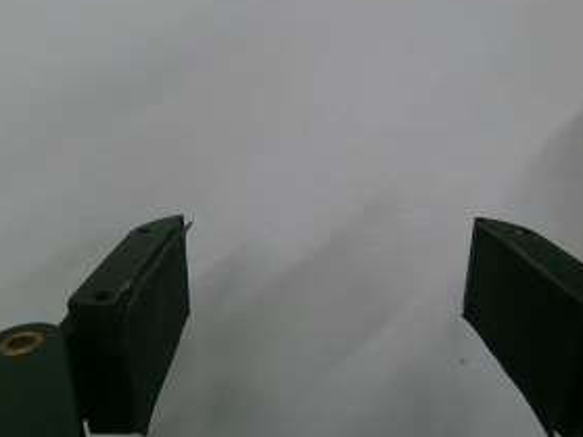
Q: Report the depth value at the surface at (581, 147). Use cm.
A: 14.9
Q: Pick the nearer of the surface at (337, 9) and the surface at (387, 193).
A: surface at (387, 193)
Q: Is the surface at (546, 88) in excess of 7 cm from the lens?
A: Yep.
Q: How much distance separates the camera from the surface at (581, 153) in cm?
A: 14.8
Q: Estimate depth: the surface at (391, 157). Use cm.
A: 14.1
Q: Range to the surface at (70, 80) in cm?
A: 14.0
